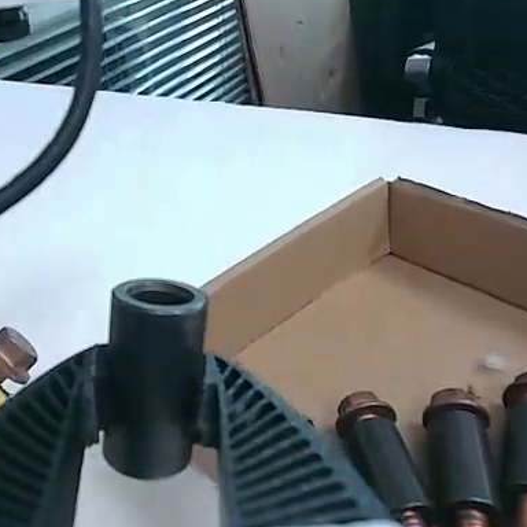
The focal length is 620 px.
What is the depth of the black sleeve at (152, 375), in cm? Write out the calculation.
Physical size ≈ 4.1 cm
Endpoints: (142, 477), (163, 279)
Size in pixels = √((163 - 142)² + (477 - 279)²) = 199 px
Distance from the camera = focal length × physical size / size in pixels = 620 × 4.1 / 199 = 12.8 cm
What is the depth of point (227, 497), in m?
0.087
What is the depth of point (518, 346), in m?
0.270
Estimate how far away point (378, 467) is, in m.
0.216
